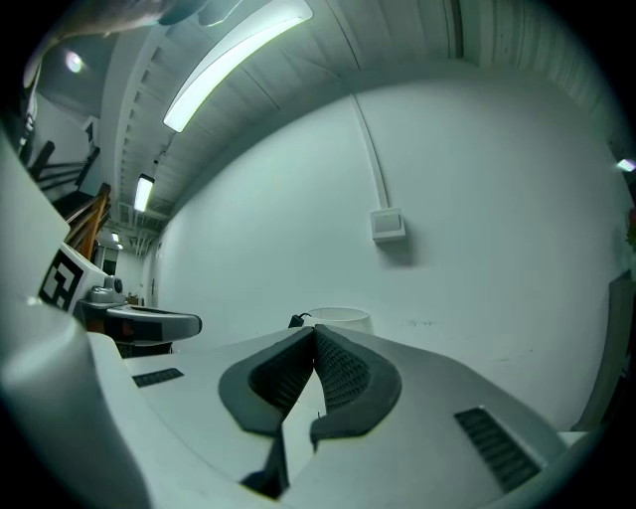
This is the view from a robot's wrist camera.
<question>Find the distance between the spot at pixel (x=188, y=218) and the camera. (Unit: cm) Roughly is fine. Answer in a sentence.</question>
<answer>In this image, the depth of the spot at pixel (x=188, y=218) is roughly 135 cm.</answer>
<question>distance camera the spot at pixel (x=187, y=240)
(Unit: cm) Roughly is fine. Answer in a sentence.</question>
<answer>The camera sees the spot at pixel (x=187, y=240) at a depth of 122 cm.</answer>
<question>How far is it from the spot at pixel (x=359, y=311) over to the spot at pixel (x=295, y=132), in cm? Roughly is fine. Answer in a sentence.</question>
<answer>The spot at pixel (x=359, y=311) and the spot at pixel (x=295, y=132) are 97 cm apart.</answer>
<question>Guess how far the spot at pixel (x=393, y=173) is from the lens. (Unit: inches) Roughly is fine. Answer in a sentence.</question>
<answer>The spot at pixel (x=393, y=173) is at a depth of 17 in.</answer>
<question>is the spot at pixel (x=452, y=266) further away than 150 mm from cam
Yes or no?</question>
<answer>Yes</answer>
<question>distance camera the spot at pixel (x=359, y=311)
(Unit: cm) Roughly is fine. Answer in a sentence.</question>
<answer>The distance between the lens and the spot at pixel (x=359, y=311) is 36 cm.</answer>
